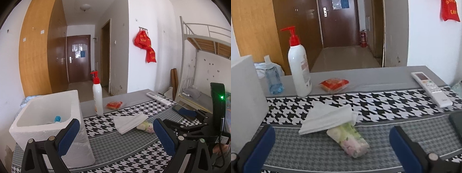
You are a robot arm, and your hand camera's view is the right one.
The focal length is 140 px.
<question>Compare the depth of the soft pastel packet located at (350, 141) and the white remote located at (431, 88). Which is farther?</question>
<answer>the white remote</answer>
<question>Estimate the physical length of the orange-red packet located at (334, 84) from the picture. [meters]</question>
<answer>about 0.084 meters</answer>
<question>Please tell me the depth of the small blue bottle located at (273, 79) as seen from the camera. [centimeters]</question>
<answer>about 42.4 centimeters</answer>
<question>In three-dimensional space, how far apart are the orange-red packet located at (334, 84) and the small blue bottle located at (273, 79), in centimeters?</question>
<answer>about 19.4 centimeters</answer>
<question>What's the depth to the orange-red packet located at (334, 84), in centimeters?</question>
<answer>about 40.5 centimeters</answer>
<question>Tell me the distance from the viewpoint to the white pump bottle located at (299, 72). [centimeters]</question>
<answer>about 37.2 centimeters</answer>
